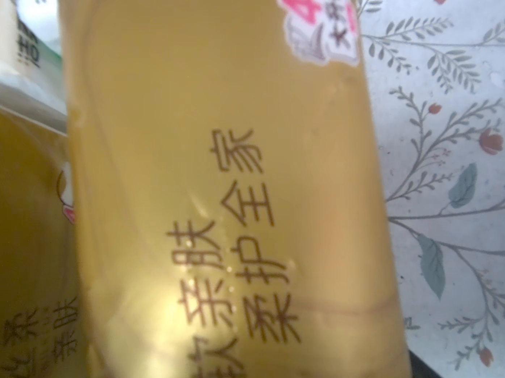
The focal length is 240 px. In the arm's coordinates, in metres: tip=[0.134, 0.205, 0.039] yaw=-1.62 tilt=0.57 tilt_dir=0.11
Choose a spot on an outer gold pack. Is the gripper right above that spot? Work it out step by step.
Outer gold pack: pixel (1, 344)
Spot straight below the gripper: (270, 324)
Gap right in the picture ≈ -0.084 m
Gap up in the picture ≈ 0.008 m (measured parallel to the ground, though from here the point appears below the landing spot)
Picture right, in the arm's axes = (cos(yaw), sin(yaw)) = (cos(-1.62), sin(-1.62)) = (-0.049, -0.999)
Picture up, in the arm's axes = (-sin(yaw), cos(yaw)) = (0.999, -0.049)
Move = gap right × picture right + gap up × picture up = -0.084 × (-0.049, -0.999) + 0.008 × (0.999, -0.049) = (0.012, 0.084) m
New position = tip + move = (0.134, 0.205) + (0.012, 0.084) = (0.146, 0.289) m
Distance to move = √(0.012² + 0.084²) = 0.085 m
Lined up (within 0.02 m)? 0.085 ≥ 0.02, so no
